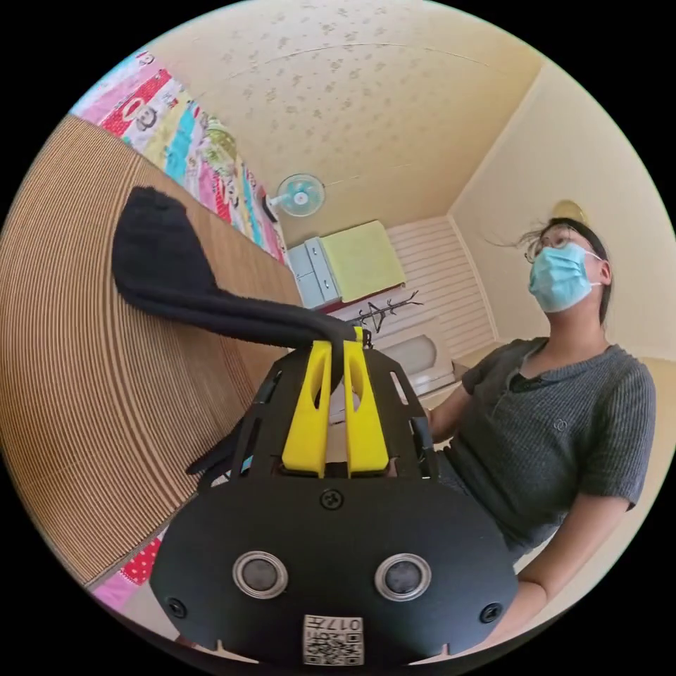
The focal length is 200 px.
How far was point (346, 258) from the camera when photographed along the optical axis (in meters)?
2.41

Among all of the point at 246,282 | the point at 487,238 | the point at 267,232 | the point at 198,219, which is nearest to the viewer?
the point at 198,219

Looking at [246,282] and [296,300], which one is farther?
[296,300]

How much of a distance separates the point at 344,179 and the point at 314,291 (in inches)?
51.57

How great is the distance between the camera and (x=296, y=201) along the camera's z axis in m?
1.26

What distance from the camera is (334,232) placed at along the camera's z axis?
7.903 ft

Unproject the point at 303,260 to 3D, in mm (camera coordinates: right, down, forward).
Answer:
(-457, -1049, 2331)

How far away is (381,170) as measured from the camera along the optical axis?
1.48 metres

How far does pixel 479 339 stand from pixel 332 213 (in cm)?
287.5

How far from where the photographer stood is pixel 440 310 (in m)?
2.74

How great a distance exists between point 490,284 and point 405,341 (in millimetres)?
1796

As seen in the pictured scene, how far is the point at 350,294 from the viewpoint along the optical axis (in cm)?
242.9

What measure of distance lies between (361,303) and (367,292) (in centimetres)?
21.6

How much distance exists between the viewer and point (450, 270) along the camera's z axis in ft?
8.91

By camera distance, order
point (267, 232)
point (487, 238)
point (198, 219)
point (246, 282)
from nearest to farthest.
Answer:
point (198, 219) < point (246, 282) < point (267, 232) < point (487, 238)

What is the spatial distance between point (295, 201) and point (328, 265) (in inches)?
43.13

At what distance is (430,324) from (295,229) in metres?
2.22

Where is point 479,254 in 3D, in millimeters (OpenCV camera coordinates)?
(2263, -1448, 2544)

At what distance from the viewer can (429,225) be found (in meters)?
2.69

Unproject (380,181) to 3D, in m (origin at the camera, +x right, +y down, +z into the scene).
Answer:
(0.426, -1.719, 1.651)

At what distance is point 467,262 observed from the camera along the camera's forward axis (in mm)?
2723

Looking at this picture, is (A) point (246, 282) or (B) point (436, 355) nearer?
(A) point (246, 282)

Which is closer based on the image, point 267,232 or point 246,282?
point 246,282
